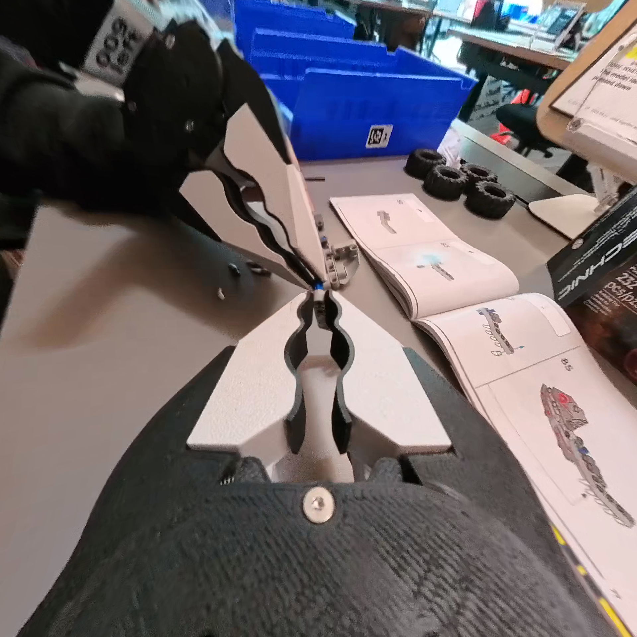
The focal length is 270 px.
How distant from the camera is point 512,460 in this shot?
61 millimetres

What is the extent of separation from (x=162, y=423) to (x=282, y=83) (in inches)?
23.01

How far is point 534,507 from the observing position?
53mm

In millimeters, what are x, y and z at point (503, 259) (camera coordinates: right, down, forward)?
(210, -67, 303)

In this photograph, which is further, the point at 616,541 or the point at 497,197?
the point at 497,197

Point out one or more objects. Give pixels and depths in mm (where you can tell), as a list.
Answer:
- open white instruction booklet [431,262]: 263 mm
- short grey lego beam [319,310]
- grey tabletop [103,310]: 201 mm

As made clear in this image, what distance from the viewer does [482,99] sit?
2028 mm

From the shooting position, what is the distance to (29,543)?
0.399 feet

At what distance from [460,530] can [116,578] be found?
0.056 m

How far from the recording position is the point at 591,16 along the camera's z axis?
56.59 inches

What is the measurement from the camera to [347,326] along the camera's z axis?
104 millimetres

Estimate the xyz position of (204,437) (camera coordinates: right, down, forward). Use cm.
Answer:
(-2.8, 2.9, 6.5)

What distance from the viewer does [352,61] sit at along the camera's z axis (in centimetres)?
48.8

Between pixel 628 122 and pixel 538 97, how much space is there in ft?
7.587

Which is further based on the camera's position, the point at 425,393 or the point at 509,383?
the point at 509,383

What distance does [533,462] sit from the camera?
169 millimetres

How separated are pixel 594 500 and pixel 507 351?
97 mm

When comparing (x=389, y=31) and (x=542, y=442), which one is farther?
(x=389, y=31)
